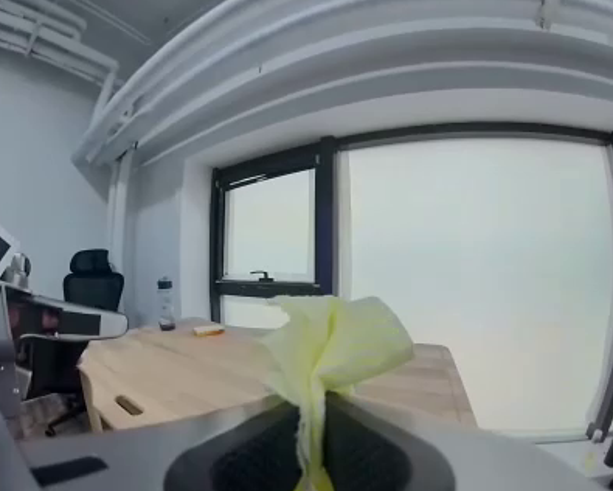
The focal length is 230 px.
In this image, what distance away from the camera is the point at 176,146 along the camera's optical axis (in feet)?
5.303

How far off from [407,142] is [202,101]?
1.228m

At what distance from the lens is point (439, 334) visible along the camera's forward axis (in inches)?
41.16

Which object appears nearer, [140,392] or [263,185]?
[140,392]

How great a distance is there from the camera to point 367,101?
98.4 cm

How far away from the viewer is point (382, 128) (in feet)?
3.963

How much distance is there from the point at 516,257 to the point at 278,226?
1.375 metres

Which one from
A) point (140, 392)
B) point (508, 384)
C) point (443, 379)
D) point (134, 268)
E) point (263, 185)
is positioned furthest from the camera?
point (134, 268)

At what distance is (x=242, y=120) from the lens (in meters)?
1.323

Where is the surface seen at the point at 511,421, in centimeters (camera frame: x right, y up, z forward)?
(111.4, -91.5, 78.7)

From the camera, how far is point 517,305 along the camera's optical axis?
878mm

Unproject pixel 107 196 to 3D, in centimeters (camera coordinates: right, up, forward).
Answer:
(-184.5, 50.6, 183.5)

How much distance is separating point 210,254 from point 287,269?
2.098 ft

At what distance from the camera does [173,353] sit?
70.6 cm

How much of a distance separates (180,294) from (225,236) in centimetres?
53.9

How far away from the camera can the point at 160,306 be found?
1015 millimetres

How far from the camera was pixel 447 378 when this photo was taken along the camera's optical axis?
0.494 metres

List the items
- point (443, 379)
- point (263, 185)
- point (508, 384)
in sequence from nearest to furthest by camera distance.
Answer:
1. point (443, 379)
2. point (508, 384)
3. point (263, 185)

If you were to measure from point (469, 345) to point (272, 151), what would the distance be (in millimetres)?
1650

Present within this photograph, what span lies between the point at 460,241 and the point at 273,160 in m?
1.231

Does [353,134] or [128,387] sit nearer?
[128,387]

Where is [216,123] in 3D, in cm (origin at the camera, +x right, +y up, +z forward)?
(-58.2, 80.2, 142.3)

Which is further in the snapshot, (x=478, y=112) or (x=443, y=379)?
(x=478, y=112)
